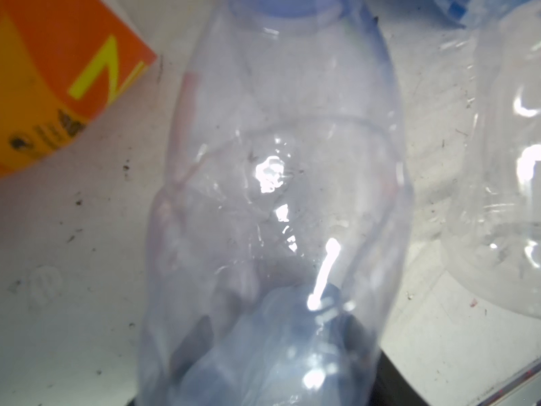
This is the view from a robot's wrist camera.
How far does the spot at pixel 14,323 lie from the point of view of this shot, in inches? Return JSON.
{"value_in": 3.7}

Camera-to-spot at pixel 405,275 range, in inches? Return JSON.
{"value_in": 4.7}

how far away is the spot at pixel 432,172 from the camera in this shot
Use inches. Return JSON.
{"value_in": 4.4}

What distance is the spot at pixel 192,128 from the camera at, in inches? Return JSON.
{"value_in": 3.6}

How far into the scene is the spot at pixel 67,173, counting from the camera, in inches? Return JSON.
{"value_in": 3.5}

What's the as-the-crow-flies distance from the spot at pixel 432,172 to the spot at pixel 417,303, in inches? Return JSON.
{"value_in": 2.6}

